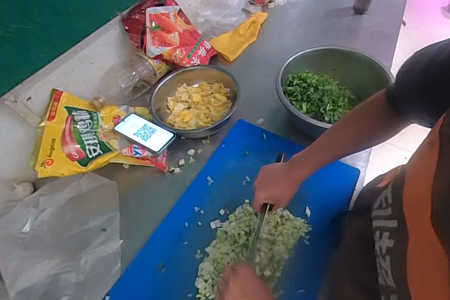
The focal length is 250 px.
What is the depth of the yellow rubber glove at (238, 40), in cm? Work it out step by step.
Opposite edges: (212, 46), (267, 13)
Actual size across the line of sight ≈ 25.4 cm
Size in pixels = sqrt((267 - 212)^2 + (46 - 13)^2) = 64 px
Depth = focal length * actual size / size in pixels = 250 * 25.4 / 64 = 99.2 cm
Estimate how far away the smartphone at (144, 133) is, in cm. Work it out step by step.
Opposite edges: (121, 119), (168, 145)
Actual size across the line of sight ≈ 14.8 cm
Size in pixels = sqrt((168 - 121)^2 + (145 - 119)^2) = 54 px
Depth = focal length * actual size / size in pixels = 250 * 14.8 / 54 = 68.5 cm
